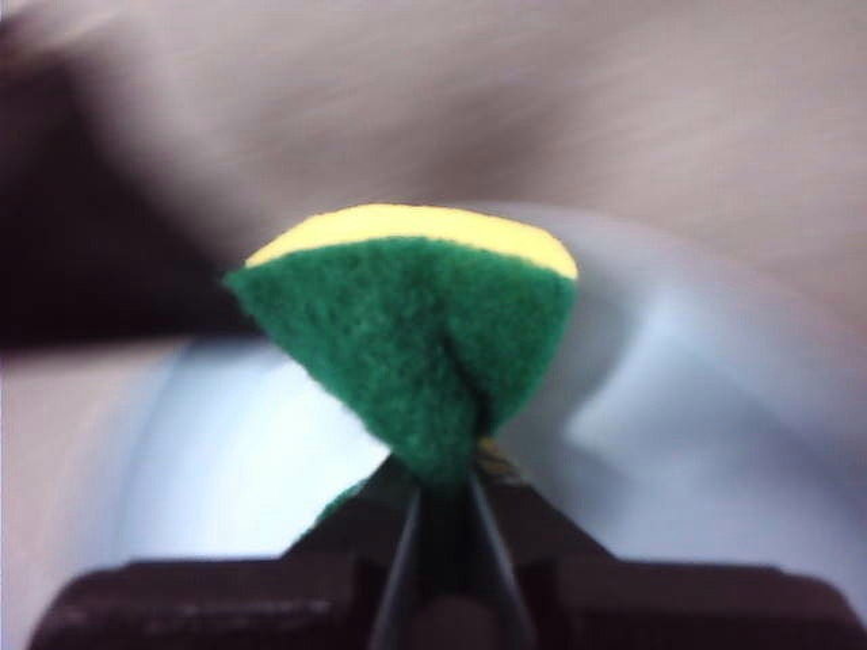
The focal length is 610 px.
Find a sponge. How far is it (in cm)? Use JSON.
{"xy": [426, 314], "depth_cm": 10.3}
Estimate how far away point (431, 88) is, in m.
0.32
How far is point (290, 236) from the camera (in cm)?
10.9
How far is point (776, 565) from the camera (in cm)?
22.6
